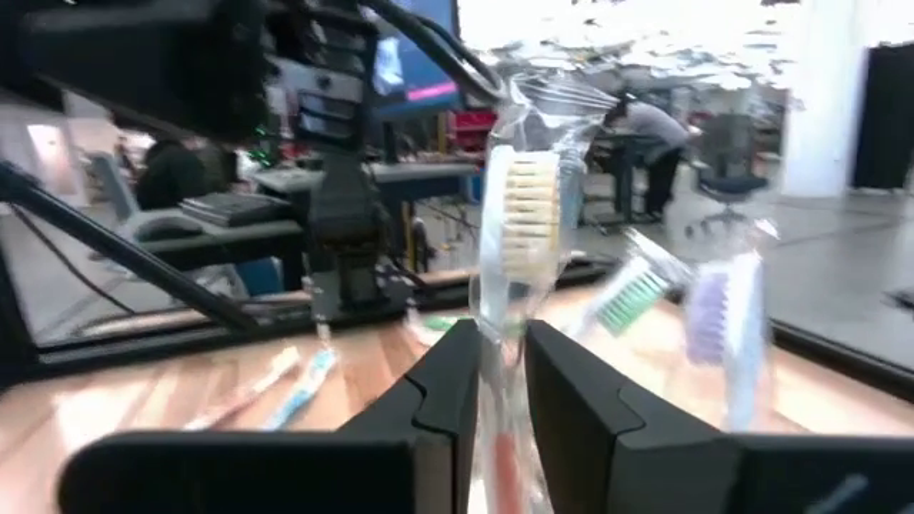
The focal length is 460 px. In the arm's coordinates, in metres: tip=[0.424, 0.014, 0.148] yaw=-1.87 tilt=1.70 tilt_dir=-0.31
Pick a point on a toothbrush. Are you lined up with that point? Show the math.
Toothbrush: pixel (322, 363)
Spot straight below the gripper: (501, 336)
Error right in the picture ≈ -0.162 m
Error up in the picture ≈ 0.322 m (as if seen from straight overhead; perspective puts the point's pixel below the landing spot)
Picture right, in the arm's axes = (cos(yaw), sin(yaw)) = (cos(-1.87), sin(-1.87)) = (-0.295, -0.956)
Picture up, in the arm's axes = (-sin(yaw), cos(yaw)) = (0.956, -0.295)
Move = error right * picture right + error up * picture up = -0.162 * (-0.295, -0.956) + 0.322 * (0.956, -0.295) = (0.356, 0.060) m
Goal = tip + move = (0.424, 0.014) + (0.356, 0.060) = (0.780, 0.074) m
Length of the move = sqrt(0.356^2 + 0.060^2) = 0.361 m
Lined up (within 0.02 m)? 0.361 >= 0.02, so no
